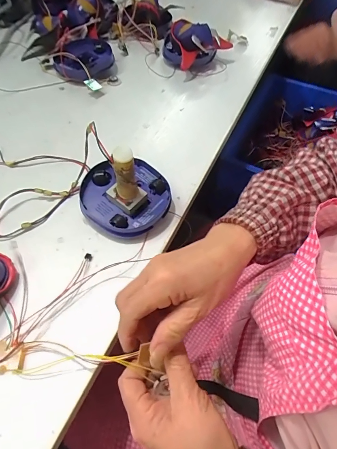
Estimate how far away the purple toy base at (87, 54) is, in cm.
57.6
